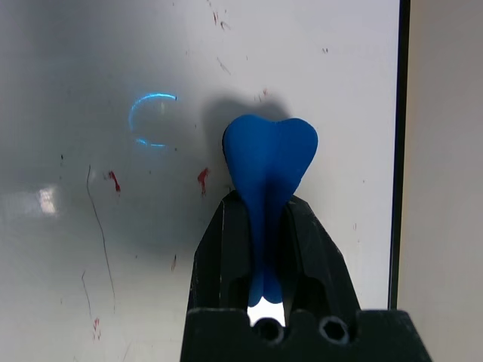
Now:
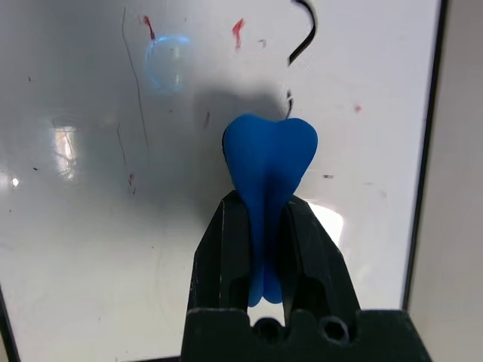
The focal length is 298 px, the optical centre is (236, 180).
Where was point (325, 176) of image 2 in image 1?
hidden
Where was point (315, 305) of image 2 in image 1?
on the gripper
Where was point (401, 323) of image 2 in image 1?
on the gripper
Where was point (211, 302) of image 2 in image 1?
on the gripper
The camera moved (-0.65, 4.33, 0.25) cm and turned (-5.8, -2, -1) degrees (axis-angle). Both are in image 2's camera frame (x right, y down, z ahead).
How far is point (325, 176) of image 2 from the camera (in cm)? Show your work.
Match in image 1: hidden, so can't triangulate
Estimated depth ≈ 16.1 cm
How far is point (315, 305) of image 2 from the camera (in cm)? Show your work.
Match in image 1: it moves with the camera, so can't triangulate
Estimated depth ≈ 7.9 cm
